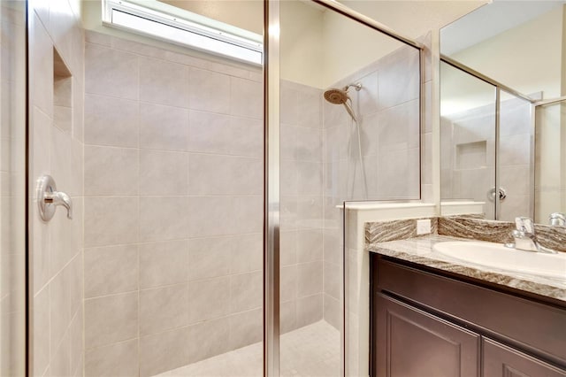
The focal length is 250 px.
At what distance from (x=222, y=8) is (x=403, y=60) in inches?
49.4

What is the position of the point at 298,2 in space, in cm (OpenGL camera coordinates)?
(7, 88, -120)

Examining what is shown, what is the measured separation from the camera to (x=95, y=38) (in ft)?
4.69

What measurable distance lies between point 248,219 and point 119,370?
1.14 m

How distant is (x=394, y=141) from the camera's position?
139cm

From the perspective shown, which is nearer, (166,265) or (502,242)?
(502,242)

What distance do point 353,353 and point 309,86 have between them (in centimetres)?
129

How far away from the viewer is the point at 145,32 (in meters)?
1.55

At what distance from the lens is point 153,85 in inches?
61.9

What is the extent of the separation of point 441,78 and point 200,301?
1994 mm

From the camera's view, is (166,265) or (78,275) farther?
(166,265)

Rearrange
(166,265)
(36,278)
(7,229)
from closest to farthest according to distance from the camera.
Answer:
(7,229) < (36,278) < (166,265)

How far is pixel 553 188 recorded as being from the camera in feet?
3.35

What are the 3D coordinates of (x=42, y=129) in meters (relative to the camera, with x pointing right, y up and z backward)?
(-0.81, 0.20, -0.85)

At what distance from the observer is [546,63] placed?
40.3 inches

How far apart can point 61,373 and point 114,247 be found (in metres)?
0.60

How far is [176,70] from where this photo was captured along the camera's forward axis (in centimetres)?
164

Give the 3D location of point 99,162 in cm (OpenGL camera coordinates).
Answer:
(-104, 15, -143)

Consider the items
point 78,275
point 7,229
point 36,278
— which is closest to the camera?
point 7,229

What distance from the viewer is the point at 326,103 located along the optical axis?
1.22m

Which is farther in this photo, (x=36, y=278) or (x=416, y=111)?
(x=416, y=111)

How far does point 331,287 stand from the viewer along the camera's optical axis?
1250 mm

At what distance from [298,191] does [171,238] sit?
0.96 m
